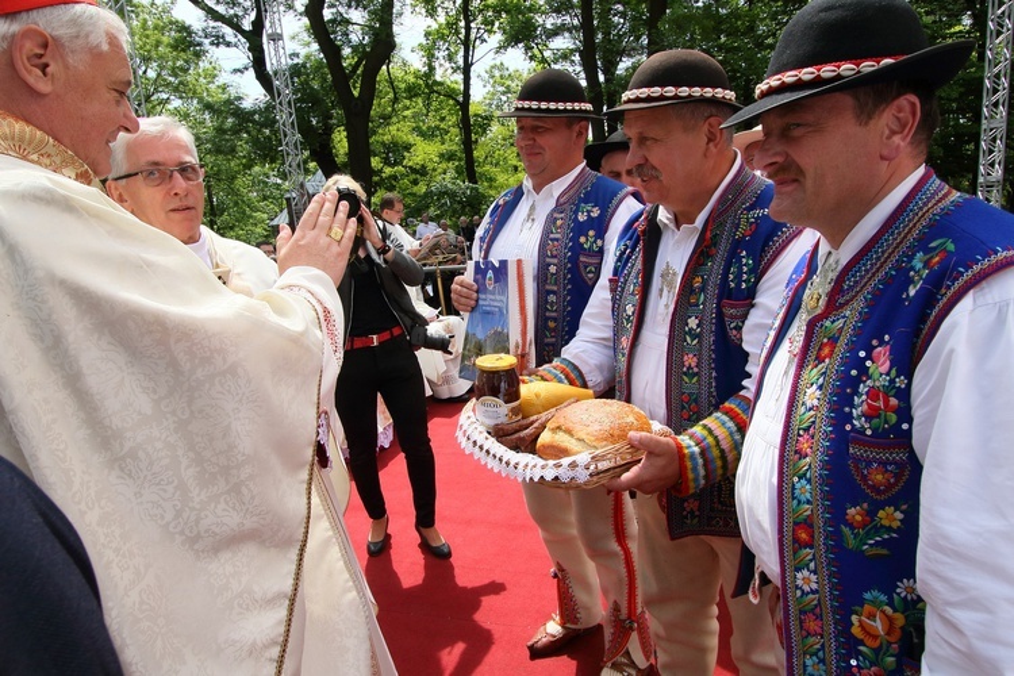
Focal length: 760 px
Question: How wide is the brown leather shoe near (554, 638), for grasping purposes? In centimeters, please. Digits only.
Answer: 9.4

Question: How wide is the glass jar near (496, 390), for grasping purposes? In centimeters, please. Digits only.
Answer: 9.7

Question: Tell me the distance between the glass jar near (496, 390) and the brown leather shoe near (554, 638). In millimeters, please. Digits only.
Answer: 1077

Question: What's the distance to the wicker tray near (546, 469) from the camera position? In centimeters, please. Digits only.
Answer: 143.3

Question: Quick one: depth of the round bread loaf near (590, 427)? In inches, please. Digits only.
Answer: 59.8

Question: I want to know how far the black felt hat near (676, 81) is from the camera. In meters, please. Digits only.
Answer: 1.663

